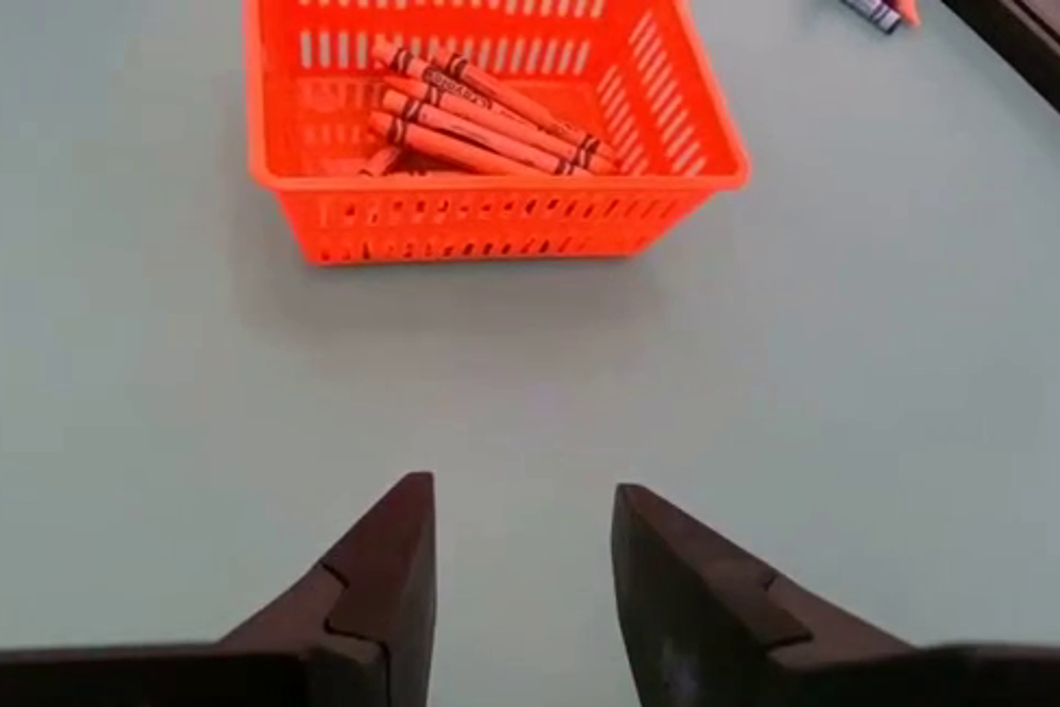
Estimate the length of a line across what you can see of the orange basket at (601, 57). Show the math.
Physical size ~ 14.9 cm
Edge pixels: (249, 132), (734, 132)
Size in pixels = 734 - 249 = 485 px
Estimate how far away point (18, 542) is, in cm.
19.0
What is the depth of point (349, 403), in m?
0.22
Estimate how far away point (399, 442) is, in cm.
22.2
